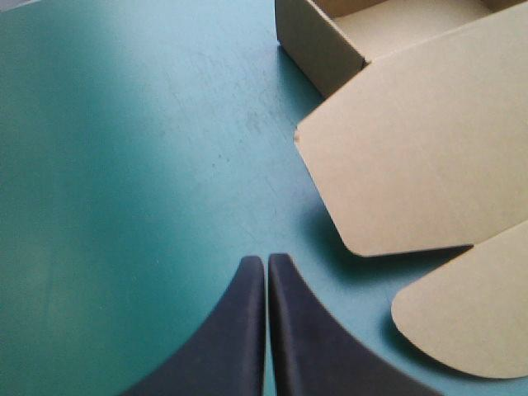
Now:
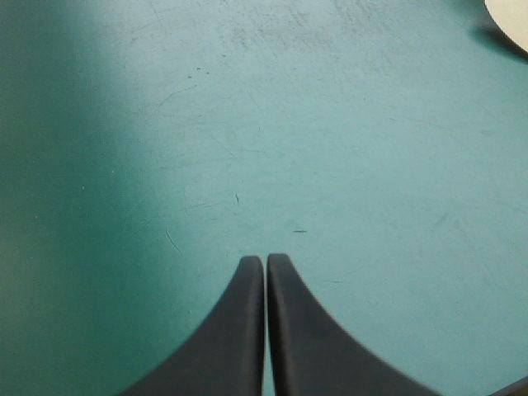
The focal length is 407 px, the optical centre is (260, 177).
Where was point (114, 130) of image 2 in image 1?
[155, 223]
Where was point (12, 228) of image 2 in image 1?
[84, 319]
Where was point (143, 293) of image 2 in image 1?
hidden
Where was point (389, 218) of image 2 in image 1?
[390, 290]
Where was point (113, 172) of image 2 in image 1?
[158, 262]
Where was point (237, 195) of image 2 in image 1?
hidden
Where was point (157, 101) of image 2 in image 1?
[188, 191]
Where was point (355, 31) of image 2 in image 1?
hidden
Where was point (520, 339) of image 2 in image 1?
out of view
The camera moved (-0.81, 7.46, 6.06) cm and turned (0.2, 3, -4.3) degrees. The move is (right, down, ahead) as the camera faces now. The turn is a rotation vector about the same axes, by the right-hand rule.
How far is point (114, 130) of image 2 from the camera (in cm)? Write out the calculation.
Same point in image 1: (155, 223)
Lens distortion: small
Without the rotation = (155, 223) rotated by (-0.2, -3, 4.3) degrees = (129, 216)
Parallax in y = 216 - 130 = 86 px
Pixels from centre = 216 - 177 = 39 px
Depth = (focal length · move down - pixels from centre · move ahead) / parallax = (407 · 7.46 - 39 · 6.06) / 86 = (3036.22 - 236.34) / 86 = 2799.88 / 86 = 32.6 cm
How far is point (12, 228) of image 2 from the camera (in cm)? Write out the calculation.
Same point in image 1: (84, 319)
Lens distortion: small
Without the rotation = (84, 319) rotated by (-0.2, -3, 4.3) degrees = (47, 309)
Parallax in y = 309 - 228 = 81 px
Pixels from centre = 309 - 177 = 132 px
Depth = (focal length · move down - pixels from centre · move ahead) / parallax = (407 · 7.46 - 132 · 6.06) / 81 = (3036.22 - 799.92) / 81 = 2236.3 / 81 = 27.6 cm
